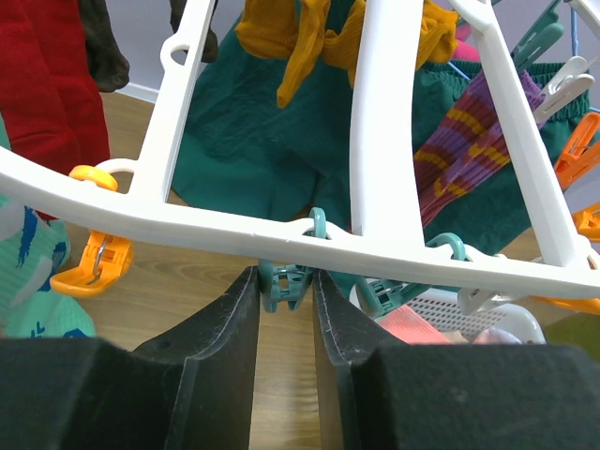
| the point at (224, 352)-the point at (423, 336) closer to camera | The point at (224, 352). |
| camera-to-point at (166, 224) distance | 9.9 cm. |
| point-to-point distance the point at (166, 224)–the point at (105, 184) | 2.1 cm. |
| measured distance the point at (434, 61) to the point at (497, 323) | 45.0 cm. |
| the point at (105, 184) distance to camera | 10.1 cm. |
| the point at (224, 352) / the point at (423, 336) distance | 56.1 cm. |
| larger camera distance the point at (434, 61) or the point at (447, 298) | The point at (447, 298). |
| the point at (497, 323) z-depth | 60.2 cm. |
